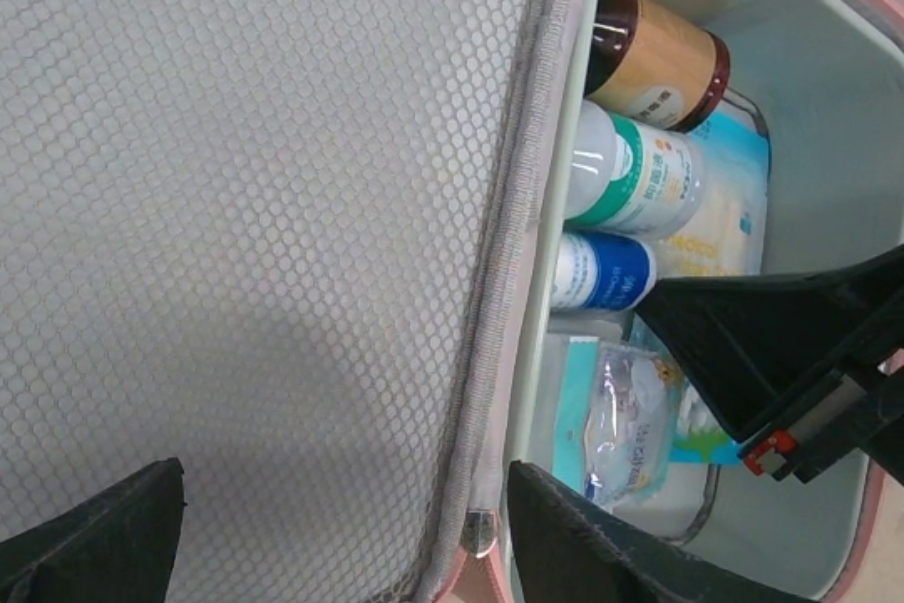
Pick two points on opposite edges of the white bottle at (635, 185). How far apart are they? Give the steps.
Physical size: about 4.2 cm
Endpoints: (626, 235), (646, 126)
Size in pixels = sqrt((646 - 626)^2 + (235 - 126)^2) = 111 px
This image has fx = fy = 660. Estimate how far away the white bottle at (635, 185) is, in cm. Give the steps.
Distance from the camera = focal length * physical size / size in pixels = 660 * 4.2 / 111 = 25.0 cm
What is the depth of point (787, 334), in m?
0.238
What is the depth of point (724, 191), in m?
0.323
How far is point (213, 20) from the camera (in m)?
0.152
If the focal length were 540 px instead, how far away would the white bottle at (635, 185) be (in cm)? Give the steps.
Distance from the camera = focal length * physical size / size in pixels = 540 * 4.2 / 111 = 20.4 cm
